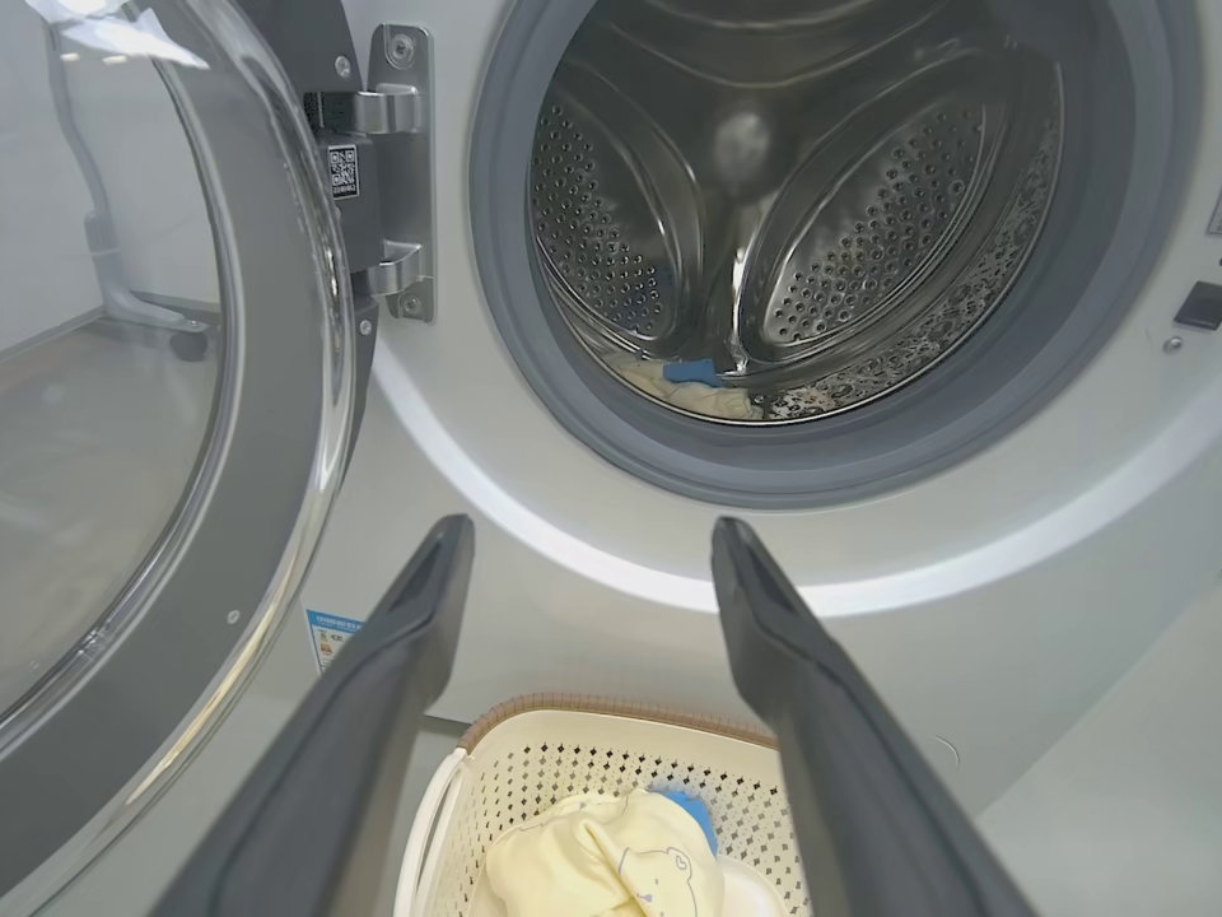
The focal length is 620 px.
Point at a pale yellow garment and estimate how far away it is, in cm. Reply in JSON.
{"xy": [609, 857], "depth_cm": 41.3}
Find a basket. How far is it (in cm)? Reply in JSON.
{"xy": [553, 746], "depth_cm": 47.4}
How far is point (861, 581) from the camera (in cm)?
42.2
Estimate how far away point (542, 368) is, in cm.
37.1
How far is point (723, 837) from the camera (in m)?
0.498
